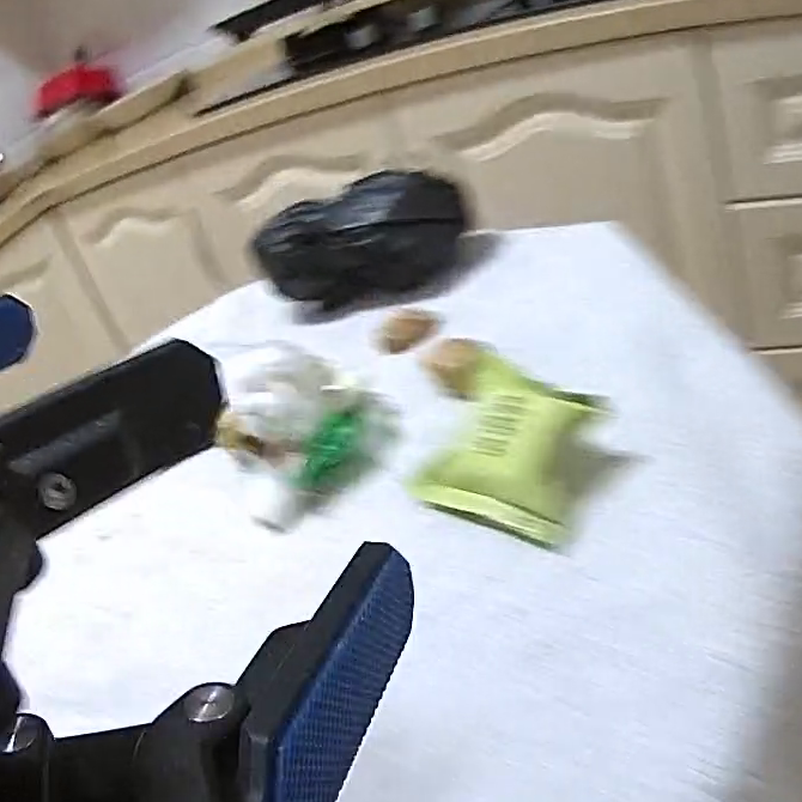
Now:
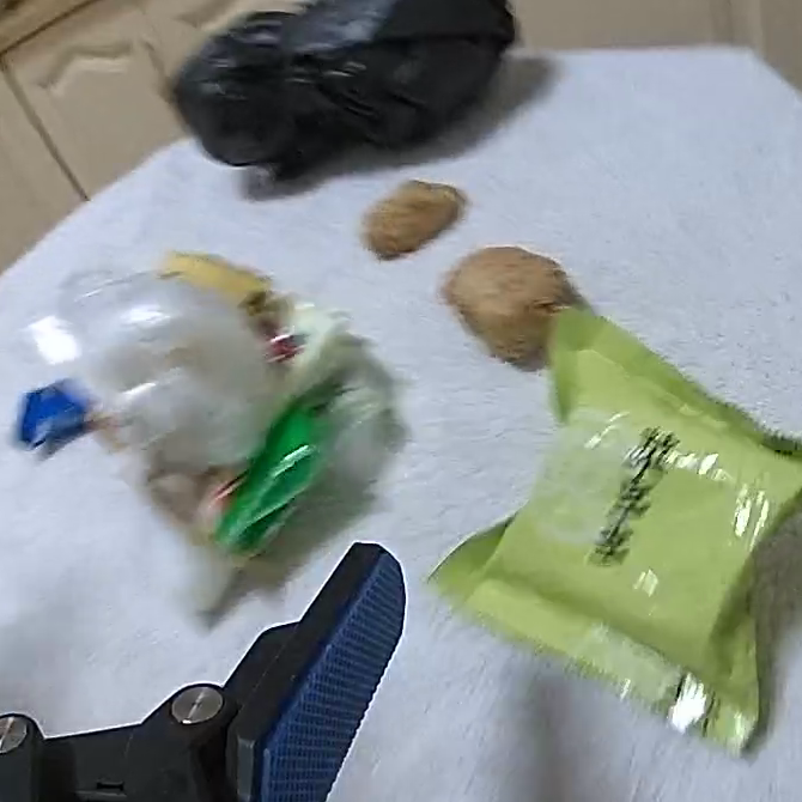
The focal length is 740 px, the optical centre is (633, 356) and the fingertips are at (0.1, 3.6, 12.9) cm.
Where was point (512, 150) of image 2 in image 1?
[471, 292]
